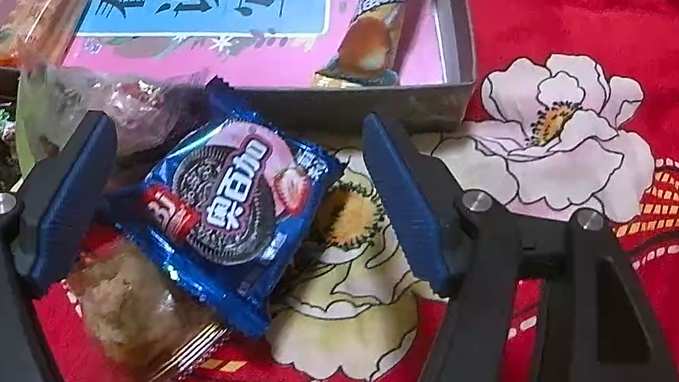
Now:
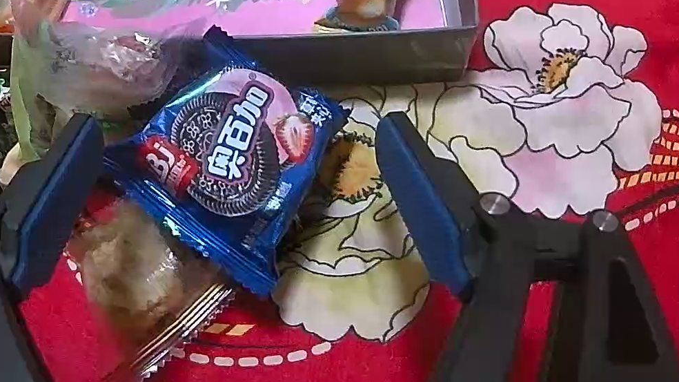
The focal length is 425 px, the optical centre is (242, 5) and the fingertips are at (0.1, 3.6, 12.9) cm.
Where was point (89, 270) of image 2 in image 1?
[88, 305]
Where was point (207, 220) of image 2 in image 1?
[204, 267]
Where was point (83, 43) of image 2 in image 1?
[87, 90]
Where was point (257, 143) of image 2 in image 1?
[255, 195]
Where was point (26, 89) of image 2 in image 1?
[31, 127]
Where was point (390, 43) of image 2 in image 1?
[388, 97]
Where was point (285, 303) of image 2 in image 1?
[277, 343]
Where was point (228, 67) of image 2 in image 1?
[229, 120]
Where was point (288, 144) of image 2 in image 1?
[285, 196]
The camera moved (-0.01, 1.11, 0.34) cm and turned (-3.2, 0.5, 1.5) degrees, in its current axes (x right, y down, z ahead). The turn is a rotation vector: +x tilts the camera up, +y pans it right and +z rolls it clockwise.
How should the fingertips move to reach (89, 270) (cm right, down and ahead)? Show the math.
In image 1: (88, 305)
Lens distortion: too large to triangulate
Estimated depth ≈ 12.1 cm
Right of the camera ≈ -5.4 cm
Down from the camera ≈ 9.3 cm
From the fingertips = (right, down, depth) − fingertips = (-5.4, 9.3, 12.1) − (0.1, 3.6, 12.9) = (-5.5, 5.7, -0.8) cm
Between the fingers? no
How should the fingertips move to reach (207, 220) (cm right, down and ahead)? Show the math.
In image 1: (204, 267)
Lens distortion: too large to triangulate
Estimated depth ≈ 11.4 cm
Right of the camera ≈ -1.0 cm
Down from the camera ≈ 6.4 cm
From the fingertips = (right, down, depth) − fingertips = (-1.0, 6.4, 11.4) − (0.1, 3.6, 12.9) = (-1.1, 2.8, -1.5) cm
Between the fingers? no
